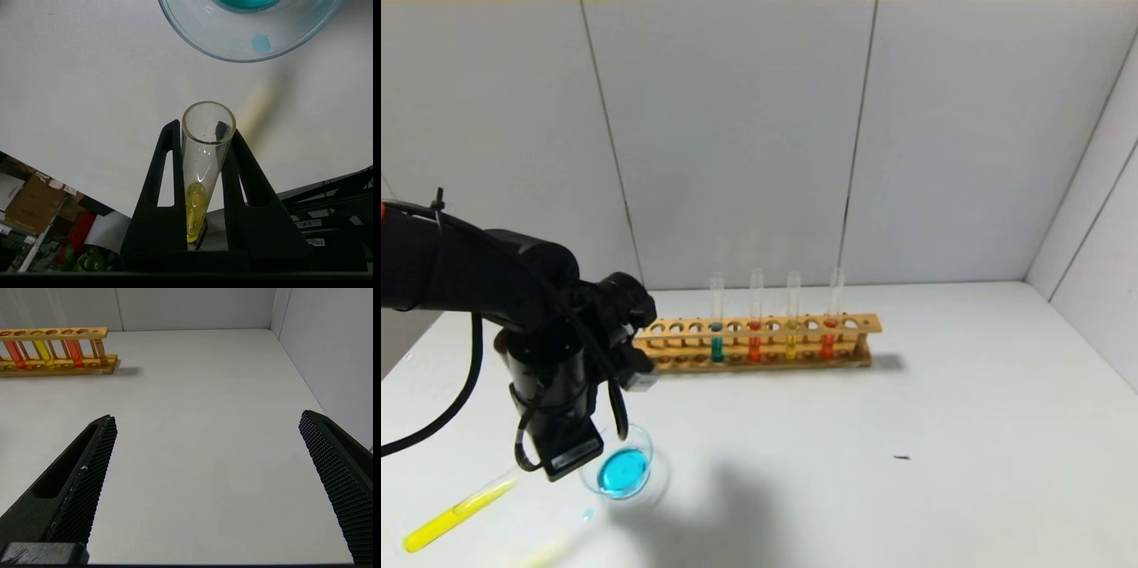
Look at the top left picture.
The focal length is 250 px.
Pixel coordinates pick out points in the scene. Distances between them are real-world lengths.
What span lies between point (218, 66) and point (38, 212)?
239.7 centimetres

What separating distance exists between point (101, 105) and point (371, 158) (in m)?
0.267

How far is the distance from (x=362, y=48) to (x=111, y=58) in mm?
185

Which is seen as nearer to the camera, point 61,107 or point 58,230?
point 61,107

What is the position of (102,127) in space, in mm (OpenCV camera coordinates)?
(-99, -14, 290)

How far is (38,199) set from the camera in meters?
2.144

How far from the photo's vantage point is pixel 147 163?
326mm

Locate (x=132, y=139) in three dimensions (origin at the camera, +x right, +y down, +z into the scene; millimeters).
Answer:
(-63, -1, 293)

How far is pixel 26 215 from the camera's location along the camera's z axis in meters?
2.037

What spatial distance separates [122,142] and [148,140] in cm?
3.6

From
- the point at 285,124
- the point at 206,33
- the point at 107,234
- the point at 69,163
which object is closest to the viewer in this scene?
the point at 206,33

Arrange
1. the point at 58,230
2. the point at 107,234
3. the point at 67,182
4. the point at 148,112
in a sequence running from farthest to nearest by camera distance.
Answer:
the point at 58,230
the point at 107,234
the point at 67,182
the point at 148,112

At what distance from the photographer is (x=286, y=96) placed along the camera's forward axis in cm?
20.5

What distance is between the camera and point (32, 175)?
222.5cm

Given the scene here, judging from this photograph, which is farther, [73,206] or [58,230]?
[58,230]

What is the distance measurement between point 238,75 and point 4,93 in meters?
0.266

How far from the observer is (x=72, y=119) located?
29.0cm

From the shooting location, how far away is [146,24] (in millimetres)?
183

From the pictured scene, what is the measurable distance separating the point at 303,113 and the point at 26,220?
94.30 inches

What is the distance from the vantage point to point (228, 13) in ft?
0.544

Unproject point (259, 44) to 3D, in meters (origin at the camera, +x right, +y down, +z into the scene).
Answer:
(0.052, -0.067, 0.177)

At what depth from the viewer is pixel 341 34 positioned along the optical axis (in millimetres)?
161
